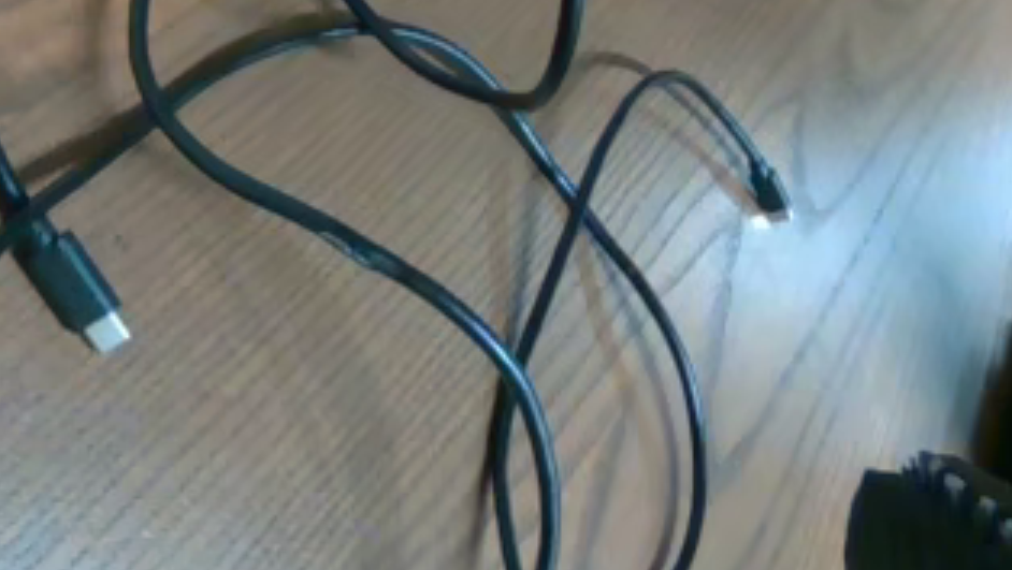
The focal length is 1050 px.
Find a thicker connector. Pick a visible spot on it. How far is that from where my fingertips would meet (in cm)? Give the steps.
Where the fingertips would meet: pixel (378, 516), depth ≈ 9.5 cm
Thicker connector: pixel (62, 272), depth ≈ 22.3 cm
Forward = object depth - fingertip depth = 22.3 - 9.5 = 12.8 cm
Right of the fingertips ≈ -6.9 cm
Down from the fingertips ≈ -0.7 cm
Distance = √(forward² + right² + down²) = √(12.8² + (-6.9)² + (-0.7)²) = 14.6 cm
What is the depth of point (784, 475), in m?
0.384
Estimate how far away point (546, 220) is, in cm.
33.4
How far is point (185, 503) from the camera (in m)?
0.232
